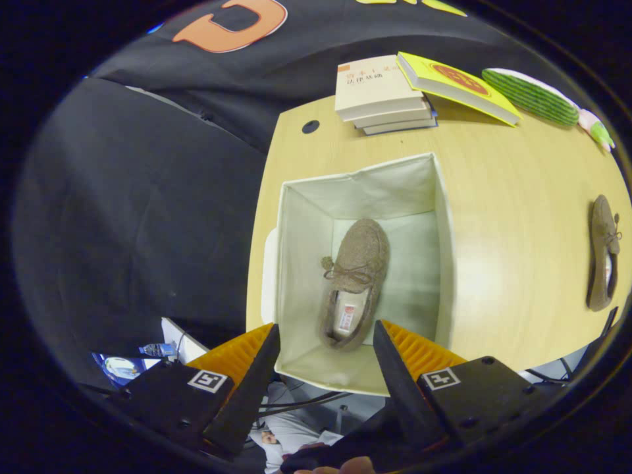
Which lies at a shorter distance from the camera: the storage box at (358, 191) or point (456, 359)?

Point (456, 359).

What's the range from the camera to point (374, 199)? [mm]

Roughly 289 millimeters.

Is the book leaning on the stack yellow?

Yes, it's yellow

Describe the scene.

A two-fingered gripper with orange pads is held over a pale, open bin at the edge of a light wooden table. A brown shoe with a bow lies in the bin, and a similar shoe is on the right side of the table. A stack of books and a green plush-looking item sit towards the back, with dark fabric beyond the table.

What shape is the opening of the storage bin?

Roughly rectangular

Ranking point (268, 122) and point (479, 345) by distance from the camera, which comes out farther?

Point (268, 122).

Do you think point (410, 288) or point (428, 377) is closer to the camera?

Point (428, 377).

